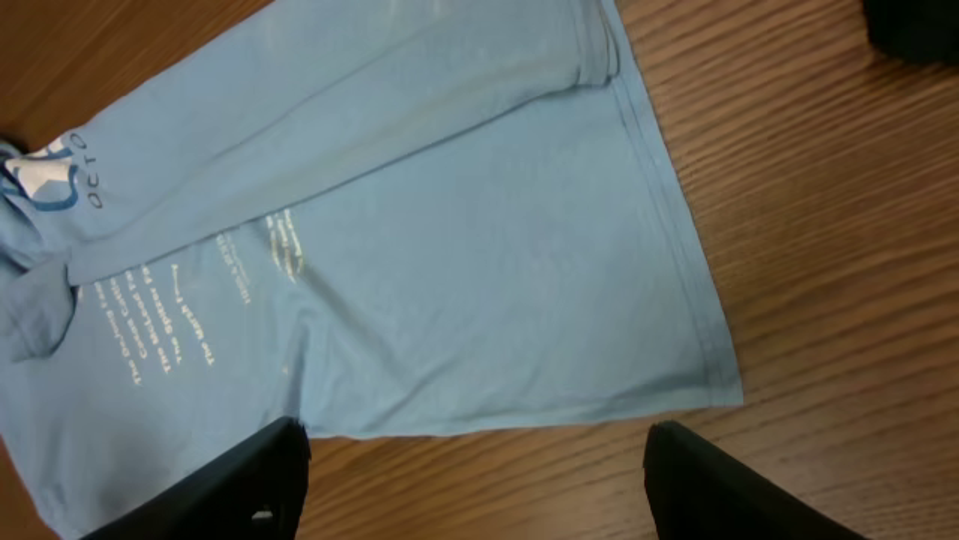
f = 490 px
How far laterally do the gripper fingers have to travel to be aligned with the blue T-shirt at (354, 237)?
Seen from the wrist camera, the blue T-shirt at (354, 237) is offset from the fingertips by 8.4 centimeters left.

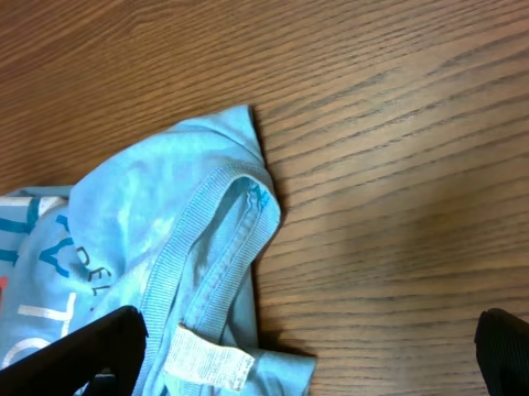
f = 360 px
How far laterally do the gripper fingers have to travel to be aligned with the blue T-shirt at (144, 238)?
Seen from the wrist camera, the blue T-shirt at (144, 238) is offset from the fingertips by 10.2 centimeters left.

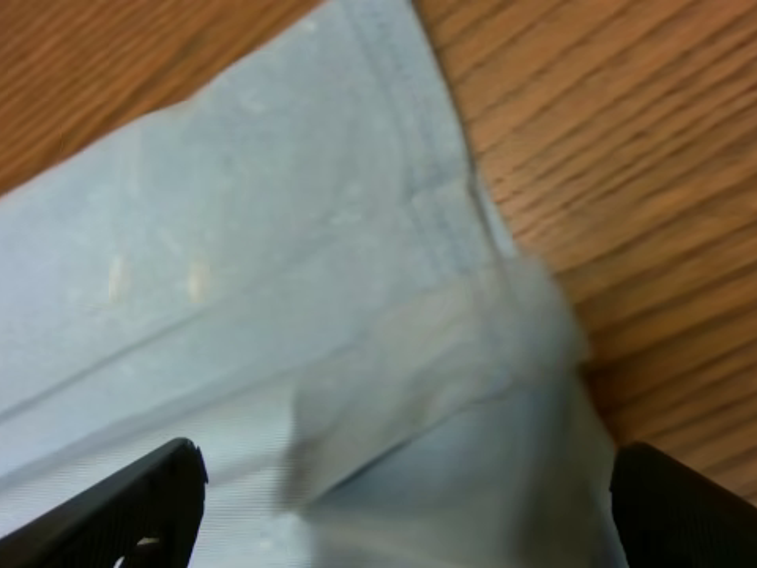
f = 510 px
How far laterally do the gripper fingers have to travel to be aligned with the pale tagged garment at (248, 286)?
Seen from the wrist camera, the pale tagged garment at (248, 286) is offset from the fingertips by 4.9 centimeters left.

